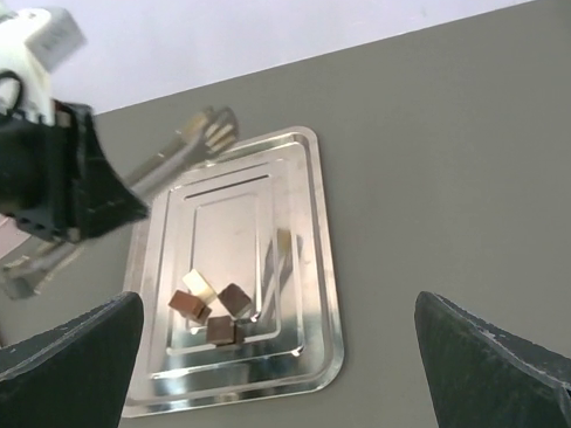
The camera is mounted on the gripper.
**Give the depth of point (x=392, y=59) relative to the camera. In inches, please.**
I'd estimate 25.5 in.

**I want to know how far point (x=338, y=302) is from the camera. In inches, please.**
Looks like 18.1 in.

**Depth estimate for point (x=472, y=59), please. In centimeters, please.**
It's about 59.9 cm away.

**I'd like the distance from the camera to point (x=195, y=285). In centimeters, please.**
I'd say 51.1 cm.

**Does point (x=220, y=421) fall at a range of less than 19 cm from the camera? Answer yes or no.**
no

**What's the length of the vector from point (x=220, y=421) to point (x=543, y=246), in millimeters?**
It's about 349 mm.

